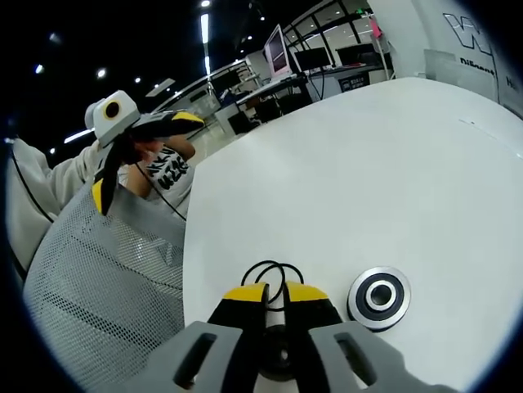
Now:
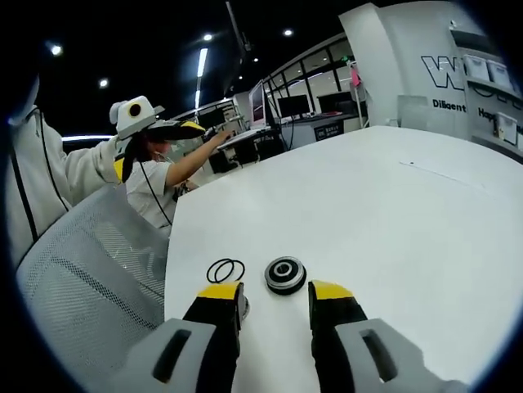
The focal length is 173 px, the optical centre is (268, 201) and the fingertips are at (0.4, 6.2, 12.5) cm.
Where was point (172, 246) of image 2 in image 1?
[187, 231]
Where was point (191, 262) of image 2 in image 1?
[212, 254]
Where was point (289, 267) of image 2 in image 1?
[391, 291]
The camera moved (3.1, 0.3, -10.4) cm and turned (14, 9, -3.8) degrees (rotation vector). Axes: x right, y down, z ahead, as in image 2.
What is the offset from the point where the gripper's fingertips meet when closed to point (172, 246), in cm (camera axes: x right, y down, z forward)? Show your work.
In image 1: (187, 231)
Lens distortion: too large to triangulate
Depth by eye ≈ 29.9 cm
Right of the camera ≈ -19.3 cm
Down from the camera ≈ 9.2 cm
From the fingertips = (right, down, depth) − fingertips = (-19.3, 9.2, 29.9) − (0.4, 6.2, 12.5) = (-19.7, 3.0, 17.4) cm
Between the fingers? no
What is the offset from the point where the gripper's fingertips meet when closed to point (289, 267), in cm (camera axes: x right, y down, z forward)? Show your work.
In image 1: (391, 291)
Lens distortion: too large to triangulate
Depth by eye ≈ 16.7 cm
Right of the camera ≈ 2.1 cm
Down from the camera ≈ 6.8 cm
From the fingertips = (right, down, depth) − fingertips = (2.1, 6.8, 16.7) − (0.4, 6.2, 12.5) = (1.7, 0.6, 4.2) cm
Between the fingers? no
